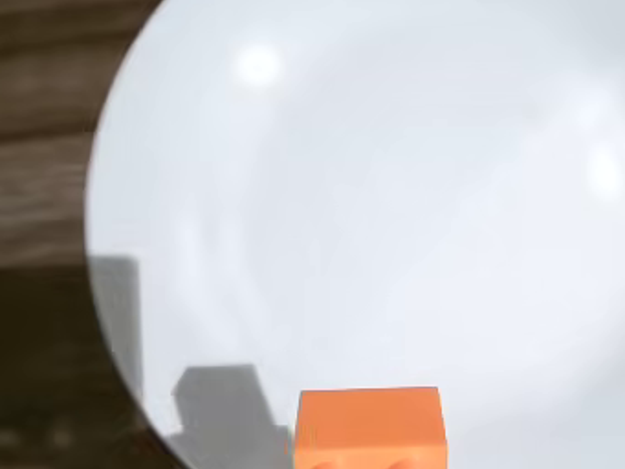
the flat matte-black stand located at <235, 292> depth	Flat matte-black stand not found
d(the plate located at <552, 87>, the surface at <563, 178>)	1 inch
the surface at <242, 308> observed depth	6 inches
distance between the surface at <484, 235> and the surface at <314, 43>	3 inches
